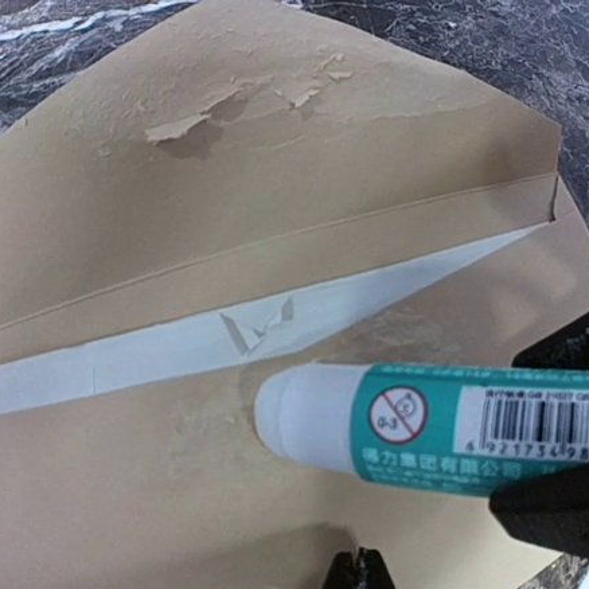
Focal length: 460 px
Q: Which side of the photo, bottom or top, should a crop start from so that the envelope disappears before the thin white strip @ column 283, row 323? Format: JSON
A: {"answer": "top"}
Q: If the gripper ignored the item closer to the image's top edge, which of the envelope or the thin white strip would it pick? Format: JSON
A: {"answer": "the thin white strip"}
